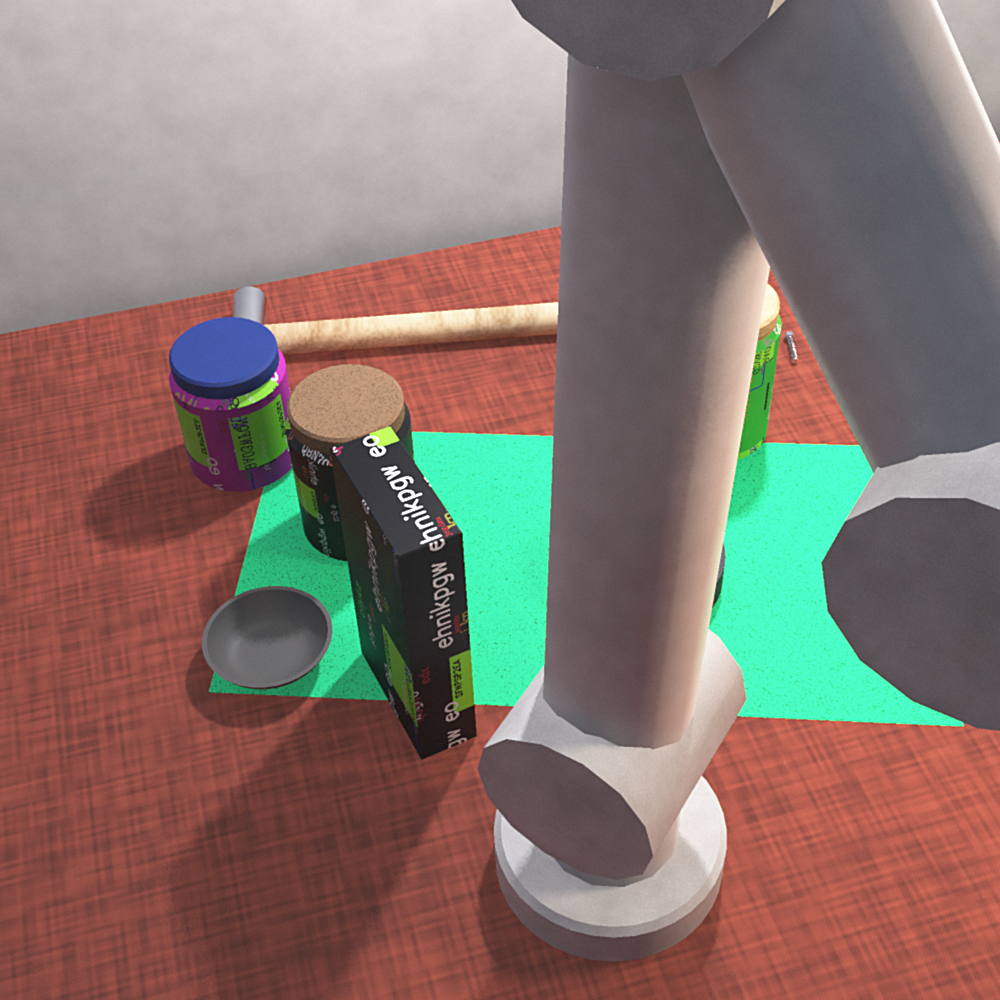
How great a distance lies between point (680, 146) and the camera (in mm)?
447

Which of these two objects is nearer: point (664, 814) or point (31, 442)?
point (664, 814)

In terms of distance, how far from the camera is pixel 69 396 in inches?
44.52

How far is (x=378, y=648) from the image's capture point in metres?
0.885

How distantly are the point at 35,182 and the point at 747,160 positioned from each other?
1.059 m

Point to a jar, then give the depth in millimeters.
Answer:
[232,403], 987 millimeters

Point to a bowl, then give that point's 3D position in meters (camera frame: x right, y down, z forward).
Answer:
(267, 637), at (-0.152, 0.090, 0.950)

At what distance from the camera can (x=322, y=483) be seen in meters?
0.942

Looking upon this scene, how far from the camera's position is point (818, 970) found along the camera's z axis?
78.2cm

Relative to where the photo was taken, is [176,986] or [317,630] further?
[317,630]

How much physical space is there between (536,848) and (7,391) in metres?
0.597

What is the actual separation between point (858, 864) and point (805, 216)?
51.1 centimetres

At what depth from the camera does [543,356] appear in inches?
45.20

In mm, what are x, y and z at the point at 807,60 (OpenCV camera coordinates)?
(85, -121, 400)

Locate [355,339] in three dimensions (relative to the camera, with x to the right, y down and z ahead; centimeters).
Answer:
(-11.4, -12.7, 114.3)

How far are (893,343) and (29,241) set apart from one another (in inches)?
44.17

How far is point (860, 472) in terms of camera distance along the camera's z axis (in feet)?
3.433

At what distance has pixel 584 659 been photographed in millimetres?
648

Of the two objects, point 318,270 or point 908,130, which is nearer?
point 908,130
